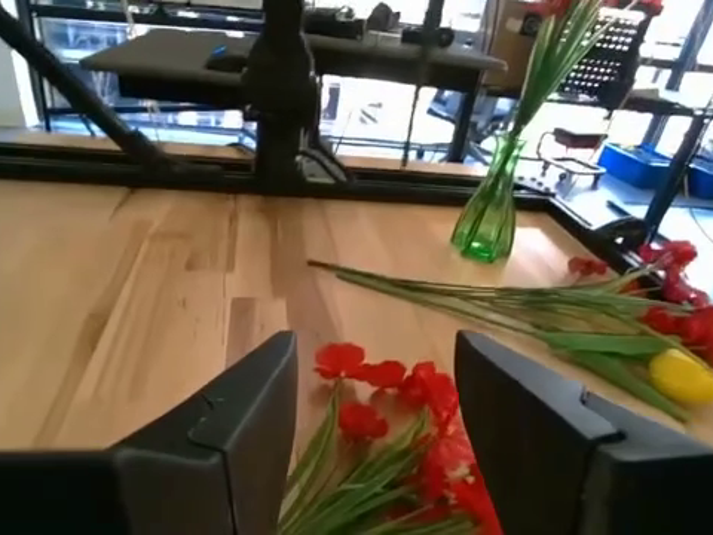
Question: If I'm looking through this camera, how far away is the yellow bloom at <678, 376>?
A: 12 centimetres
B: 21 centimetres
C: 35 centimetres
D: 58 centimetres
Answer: C

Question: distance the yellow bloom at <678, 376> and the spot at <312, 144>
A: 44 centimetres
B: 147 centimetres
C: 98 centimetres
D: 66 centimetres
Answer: A

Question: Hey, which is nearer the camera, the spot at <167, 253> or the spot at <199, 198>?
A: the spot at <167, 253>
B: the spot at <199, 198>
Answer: A

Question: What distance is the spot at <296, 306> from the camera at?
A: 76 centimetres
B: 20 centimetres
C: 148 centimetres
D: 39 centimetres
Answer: D

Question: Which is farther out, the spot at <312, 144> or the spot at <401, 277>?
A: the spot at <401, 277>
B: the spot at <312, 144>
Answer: B

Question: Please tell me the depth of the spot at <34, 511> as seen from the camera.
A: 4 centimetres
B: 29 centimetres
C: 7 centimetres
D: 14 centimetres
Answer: A

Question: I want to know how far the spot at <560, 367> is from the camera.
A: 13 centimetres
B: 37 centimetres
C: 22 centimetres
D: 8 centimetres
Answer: B

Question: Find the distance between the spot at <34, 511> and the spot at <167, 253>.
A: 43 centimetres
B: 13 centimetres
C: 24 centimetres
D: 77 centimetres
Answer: A

